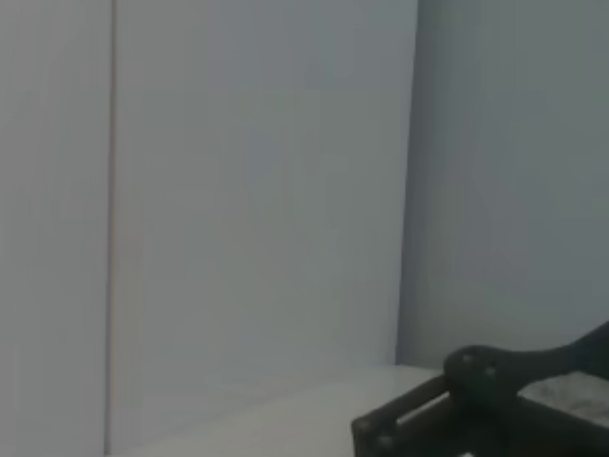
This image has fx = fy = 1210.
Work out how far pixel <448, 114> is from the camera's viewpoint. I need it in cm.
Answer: 95.1 cm
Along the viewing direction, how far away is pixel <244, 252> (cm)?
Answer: 77.5 cm
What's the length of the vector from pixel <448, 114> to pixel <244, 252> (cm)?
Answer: 25.0 cm
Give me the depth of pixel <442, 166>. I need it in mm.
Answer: 959 mm
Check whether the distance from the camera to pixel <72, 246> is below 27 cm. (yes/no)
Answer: No
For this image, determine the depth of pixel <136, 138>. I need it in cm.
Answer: 66.7 cm
